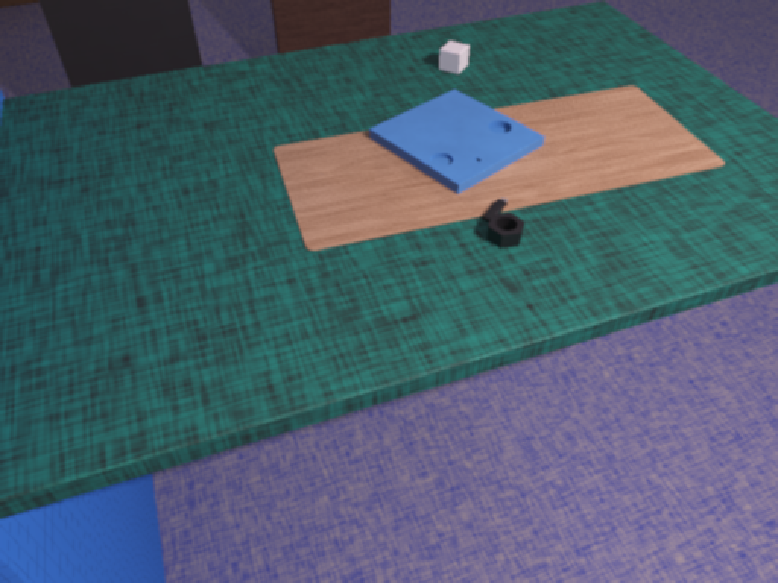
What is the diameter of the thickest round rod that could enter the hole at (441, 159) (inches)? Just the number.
1.2
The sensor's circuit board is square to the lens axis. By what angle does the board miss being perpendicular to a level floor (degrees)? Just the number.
46
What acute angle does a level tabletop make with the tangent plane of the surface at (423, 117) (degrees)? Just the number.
0
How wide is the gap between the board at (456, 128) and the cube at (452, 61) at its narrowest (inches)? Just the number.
3.0
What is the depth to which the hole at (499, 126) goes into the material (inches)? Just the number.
0.4
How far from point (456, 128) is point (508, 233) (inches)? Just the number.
9.1
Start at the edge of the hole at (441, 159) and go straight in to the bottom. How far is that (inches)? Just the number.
0.2
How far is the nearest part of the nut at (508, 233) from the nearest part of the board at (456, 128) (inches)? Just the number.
2.9
